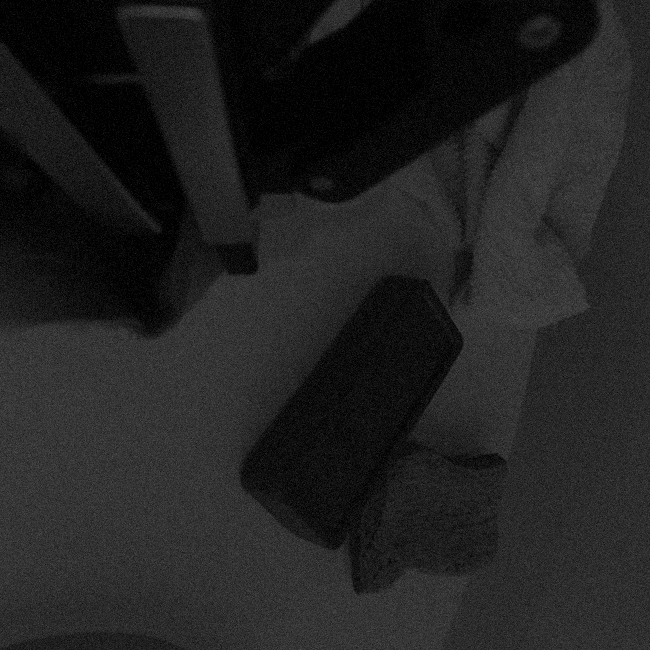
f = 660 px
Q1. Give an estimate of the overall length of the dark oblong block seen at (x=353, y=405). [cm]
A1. 13

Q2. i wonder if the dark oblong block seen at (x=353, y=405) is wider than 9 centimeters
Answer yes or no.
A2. no

